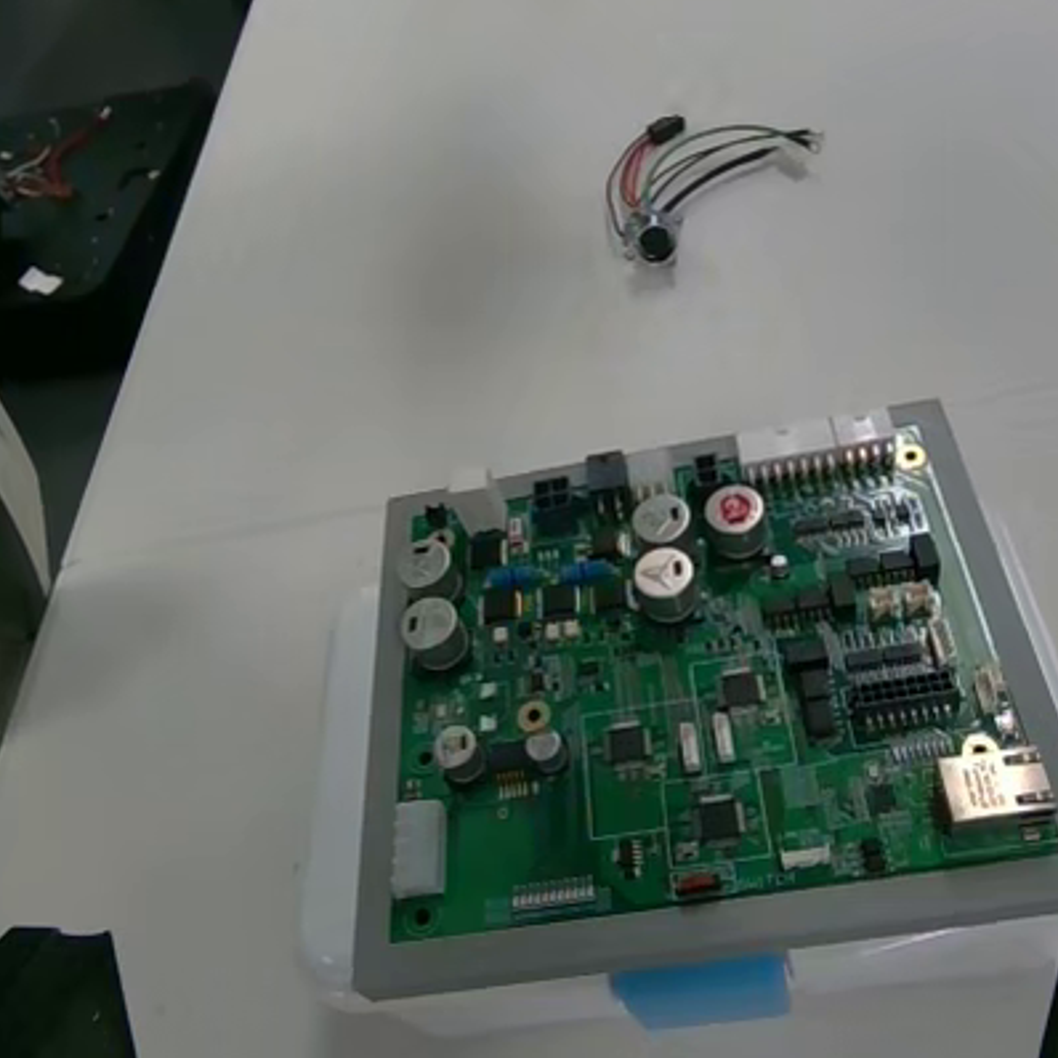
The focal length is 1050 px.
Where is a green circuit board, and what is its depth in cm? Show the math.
Pixel: (828, 697)
Edges: (402, 710), (989, 642)
Size in pixels = sqrt((989 - 402)**2 + (710 - 642)**2) = 591 px
Actual size ~ 16.9 cm
Distance from the camera = focal length * actual size / size in pixels = 1050 * 16.9 / 591 = 30.0 cm
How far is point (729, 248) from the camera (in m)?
0.64
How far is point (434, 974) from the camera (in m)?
0.26
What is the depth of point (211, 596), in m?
0.55
